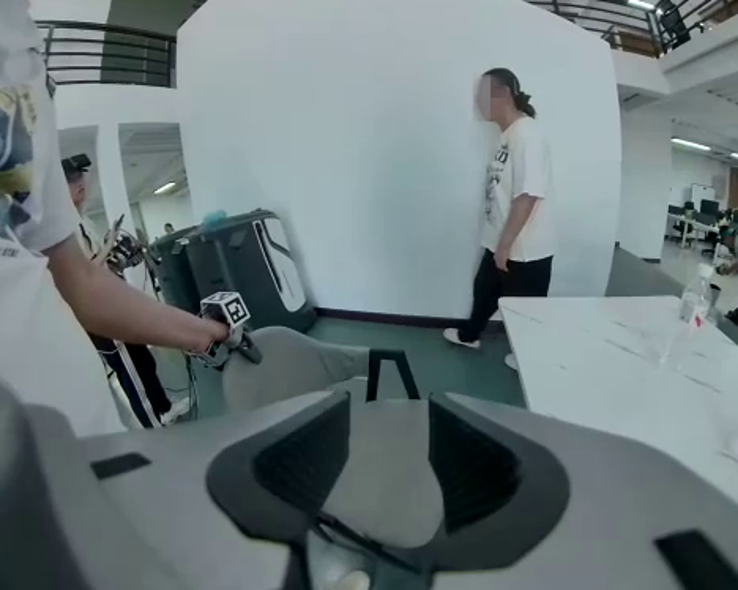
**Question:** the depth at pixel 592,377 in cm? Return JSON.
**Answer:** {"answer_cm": 34.2}

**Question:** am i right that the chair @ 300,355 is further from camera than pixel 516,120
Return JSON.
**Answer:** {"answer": false}

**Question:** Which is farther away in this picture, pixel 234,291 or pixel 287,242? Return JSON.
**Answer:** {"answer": "pixel 287,242"}

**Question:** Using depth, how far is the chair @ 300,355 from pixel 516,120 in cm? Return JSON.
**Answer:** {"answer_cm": 132.0}

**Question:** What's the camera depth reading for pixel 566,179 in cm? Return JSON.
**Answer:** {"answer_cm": 108.6}

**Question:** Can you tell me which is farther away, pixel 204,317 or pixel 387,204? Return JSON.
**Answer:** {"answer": "pixel 387,204"}

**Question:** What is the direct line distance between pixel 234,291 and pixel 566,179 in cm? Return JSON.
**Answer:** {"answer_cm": 226.5}

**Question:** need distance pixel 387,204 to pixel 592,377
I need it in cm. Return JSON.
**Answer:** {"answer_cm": 154.5}

